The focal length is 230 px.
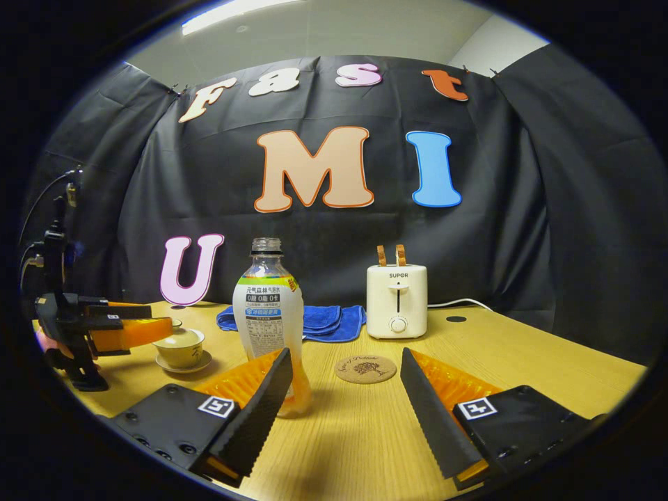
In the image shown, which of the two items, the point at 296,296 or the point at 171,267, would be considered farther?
the point at 171,267

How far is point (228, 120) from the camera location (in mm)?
730

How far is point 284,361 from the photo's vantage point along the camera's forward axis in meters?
0.127

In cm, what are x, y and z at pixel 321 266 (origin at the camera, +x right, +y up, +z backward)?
(-4.2, -6.0, -71.4)

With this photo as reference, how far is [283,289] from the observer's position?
0.175 m

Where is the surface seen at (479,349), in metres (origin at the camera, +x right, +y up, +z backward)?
(0.269, -0.212, -0.314)

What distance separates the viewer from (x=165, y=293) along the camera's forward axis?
0.707 metres

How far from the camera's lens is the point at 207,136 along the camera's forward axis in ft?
2.418

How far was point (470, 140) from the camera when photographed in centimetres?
61.7

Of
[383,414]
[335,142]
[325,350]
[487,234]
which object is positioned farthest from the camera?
[335,142]

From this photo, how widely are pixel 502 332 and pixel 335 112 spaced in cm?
95.3

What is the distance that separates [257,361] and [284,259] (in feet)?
2.033

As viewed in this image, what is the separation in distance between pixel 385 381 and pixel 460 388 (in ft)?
0.764

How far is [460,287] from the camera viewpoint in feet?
2.051

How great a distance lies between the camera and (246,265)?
2.426 ft

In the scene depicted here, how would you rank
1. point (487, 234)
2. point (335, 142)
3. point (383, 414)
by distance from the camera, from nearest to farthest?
point (383, 414) → point (487, 234) → point (335, 142)

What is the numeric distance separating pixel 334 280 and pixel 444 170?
0.554 meters

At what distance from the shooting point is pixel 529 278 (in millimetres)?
534

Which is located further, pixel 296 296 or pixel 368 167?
pixel 368 167

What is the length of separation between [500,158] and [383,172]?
0.441m

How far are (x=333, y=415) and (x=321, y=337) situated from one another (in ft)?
0.851

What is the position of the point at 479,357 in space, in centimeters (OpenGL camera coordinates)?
(24.7, -21.0, -28.3)

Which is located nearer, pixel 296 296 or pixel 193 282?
pixel 296 296
